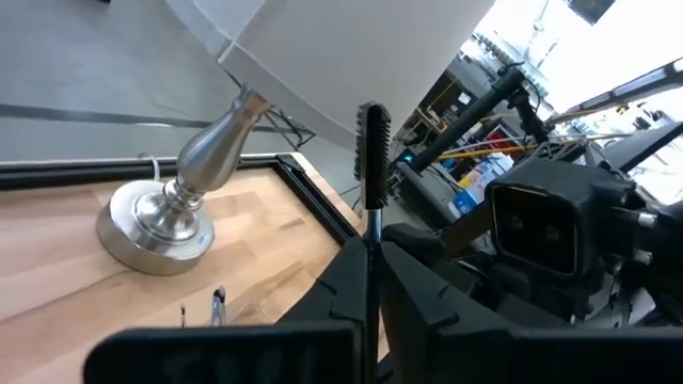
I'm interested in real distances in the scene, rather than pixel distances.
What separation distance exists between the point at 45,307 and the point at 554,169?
1.346 ft

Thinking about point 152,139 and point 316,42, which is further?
point 152,139

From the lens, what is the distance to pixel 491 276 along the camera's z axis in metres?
0.189

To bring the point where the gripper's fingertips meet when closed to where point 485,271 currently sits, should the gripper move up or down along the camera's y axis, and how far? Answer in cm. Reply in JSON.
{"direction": "down", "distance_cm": 2.4}

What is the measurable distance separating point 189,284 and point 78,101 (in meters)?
1.983

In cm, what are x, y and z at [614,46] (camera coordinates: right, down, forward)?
(274.2, -152.0, 347.3)

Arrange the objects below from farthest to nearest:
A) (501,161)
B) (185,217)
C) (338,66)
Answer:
(501,161)
(185,217)
(338,66)

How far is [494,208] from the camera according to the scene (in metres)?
0.187

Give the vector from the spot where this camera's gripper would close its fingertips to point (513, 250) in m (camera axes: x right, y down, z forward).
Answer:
(0.082, 0.010, 0.077)

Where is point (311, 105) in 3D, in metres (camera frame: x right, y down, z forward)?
(-0.024, -0.064, 0.245)

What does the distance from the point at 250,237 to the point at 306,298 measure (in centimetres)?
52.3

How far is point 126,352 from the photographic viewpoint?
3.6 cm

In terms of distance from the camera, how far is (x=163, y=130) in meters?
2.188

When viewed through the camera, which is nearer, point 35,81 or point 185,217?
point 185,217

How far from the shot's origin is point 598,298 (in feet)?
0.556

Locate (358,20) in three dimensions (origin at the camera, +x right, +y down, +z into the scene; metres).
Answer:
(0.009, -0.120, 0.236)

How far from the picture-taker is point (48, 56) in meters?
1.938

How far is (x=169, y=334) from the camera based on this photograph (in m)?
0.036

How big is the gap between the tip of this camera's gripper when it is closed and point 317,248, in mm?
587

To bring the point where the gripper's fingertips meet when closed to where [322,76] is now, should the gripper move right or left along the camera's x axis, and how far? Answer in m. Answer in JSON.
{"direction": "left", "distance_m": 0.025}

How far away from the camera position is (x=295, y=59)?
0.226 meters

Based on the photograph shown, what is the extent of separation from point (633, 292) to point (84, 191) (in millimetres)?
528

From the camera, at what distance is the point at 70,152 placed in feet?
5.182

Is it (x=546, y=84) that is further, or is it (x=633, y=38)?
(x=546, y=84)

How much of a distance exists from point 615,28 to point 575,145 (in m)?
4.196

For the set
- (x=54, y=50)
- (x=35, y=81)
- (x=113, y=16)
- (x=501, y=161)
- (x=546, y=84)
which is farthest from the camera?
(x=546, y=84)

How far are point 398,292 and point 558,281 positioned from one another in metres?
0.130
